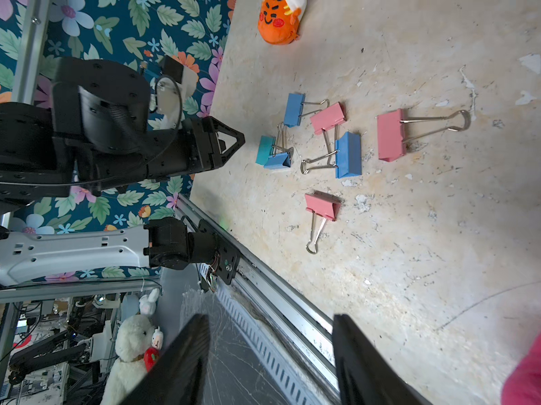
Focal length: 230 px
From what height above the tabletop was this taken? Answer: 27.3 centimetres.
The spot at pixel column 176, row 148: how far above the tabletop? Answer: 18.4 centimetres.
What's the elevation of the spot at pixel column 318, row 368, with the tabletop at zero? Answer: 0.0 centimetres.
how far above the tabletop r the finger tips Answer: 20.3 centimetres.
